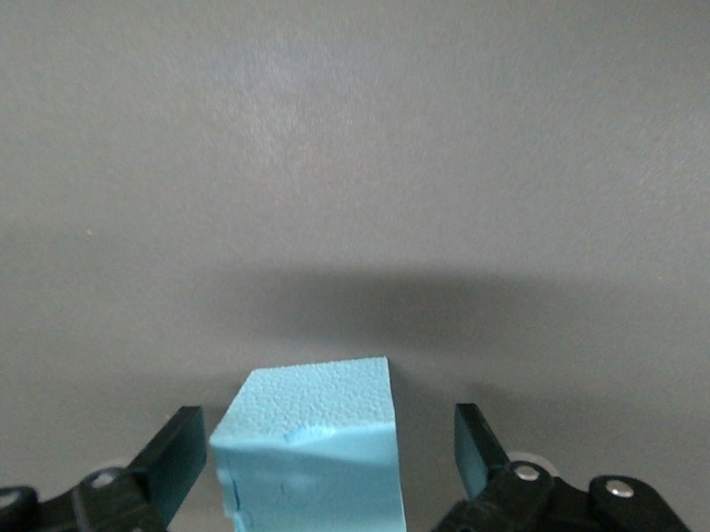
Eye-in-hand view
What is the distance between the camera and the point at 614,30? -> 16.7 cm
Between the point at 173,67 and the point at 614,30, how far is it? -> 17.4 cm
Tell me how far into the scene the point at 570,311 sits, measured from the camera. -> 18.2 cm
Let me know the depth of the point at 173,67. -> 17.0 cm
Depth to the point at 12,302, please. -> 18.2 cm
